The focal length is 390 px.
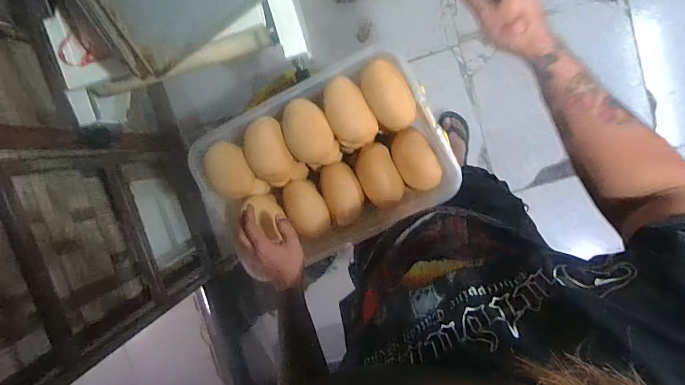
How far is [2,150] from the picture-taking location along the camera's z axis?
831 millimetres

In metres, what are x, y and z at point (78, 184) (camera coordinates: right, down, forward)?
(-0.692, -0.021, 1.010)

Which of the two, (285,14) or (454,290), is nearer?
(454,290)

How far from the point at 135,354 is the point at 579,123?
190.5 centimetres

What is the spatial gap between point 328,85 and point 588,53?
1.11 meters

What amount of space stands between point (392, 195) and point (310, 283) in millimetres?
838

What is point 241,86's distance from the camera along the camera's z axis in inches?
59.02

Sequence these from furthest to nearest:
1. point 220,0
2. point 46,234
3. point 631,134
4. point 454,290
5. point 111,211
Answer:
1. point 111,211
2. point 46,234
3. point 220,0
4. point 631,134
5. point 454,290

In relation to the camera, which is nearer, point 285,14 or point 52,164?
point 285,14

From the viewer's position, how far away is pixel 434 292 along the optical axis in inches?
14.12

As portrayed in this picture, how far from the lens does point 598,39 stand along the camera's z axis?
132.4 centimetres

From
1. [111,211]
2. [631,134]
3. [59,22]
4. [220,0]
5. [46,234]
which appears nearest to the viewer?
[631,134]

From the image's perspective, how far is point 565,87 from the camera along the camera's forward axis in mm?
450

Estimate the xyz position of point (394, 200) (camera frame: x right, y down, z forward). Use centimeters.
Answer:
(11.3, 1.7, 83.2)

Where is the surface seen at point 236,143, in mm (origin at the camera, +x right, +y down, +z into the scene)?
(-218, -100, 791)

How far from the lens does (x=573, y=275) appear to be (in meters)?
0.28

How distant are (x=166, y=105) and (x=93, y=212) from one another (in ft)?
2.03

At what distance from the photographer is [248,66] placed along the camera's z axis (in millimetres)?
1469

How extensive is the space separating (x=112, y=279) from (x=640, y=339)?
3.782 ft

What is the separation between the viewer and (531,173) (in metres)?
1.43

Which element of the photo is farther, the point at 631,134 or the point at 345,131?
the point at 345,131

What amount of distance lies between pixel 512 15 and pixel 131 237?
1142mm

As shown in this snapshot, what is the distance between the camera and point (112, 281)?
3.432 feet
